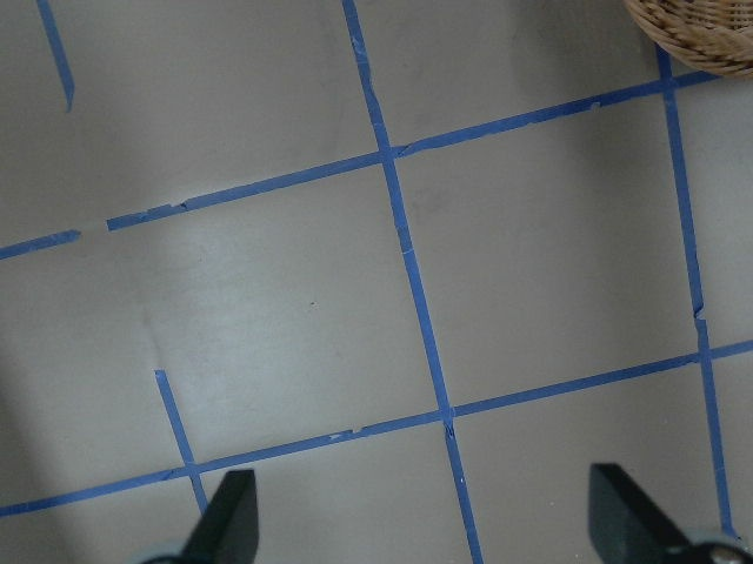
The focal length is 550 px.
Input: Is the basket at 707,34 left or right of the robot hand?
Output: right
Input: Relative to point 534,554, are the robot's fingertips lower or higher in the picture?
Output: higher
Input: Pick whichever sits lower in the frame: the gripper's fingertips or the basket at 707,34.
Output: the gripper's fingertips
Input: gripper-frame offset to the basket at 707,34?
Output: right by 0.236 m, up by 0.216 m, forward by 0.277 m
